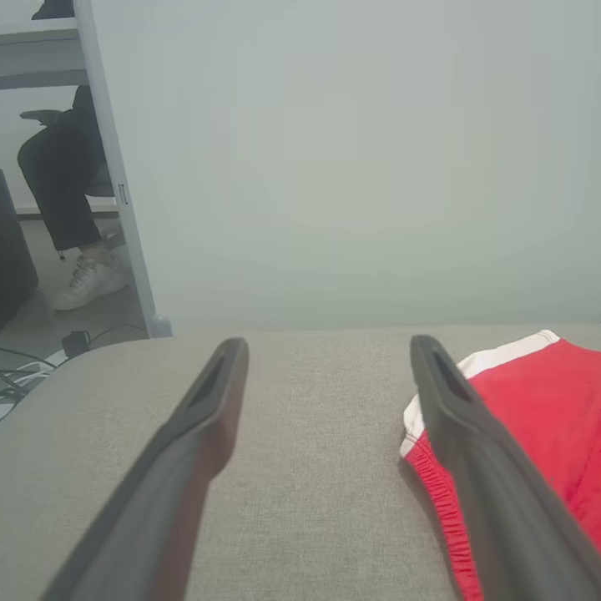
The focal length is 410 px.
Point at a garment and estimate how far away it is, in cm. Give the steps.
Pixel: (60, 155)
Edges: (54, 124), (81, 245)
Apparent span = √((81 − 54)² + (245 − 124)²) = 124 px
True span ≈ 41.7 cm
Distance from the camera = focal length × true span ÷ apparent span = 410 × 41.7 ÷ 124 = 137.9 cm
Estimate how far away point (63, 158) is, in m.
1.363
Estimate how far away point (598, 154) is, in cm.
70.6
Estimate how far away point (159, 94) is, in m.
0.652
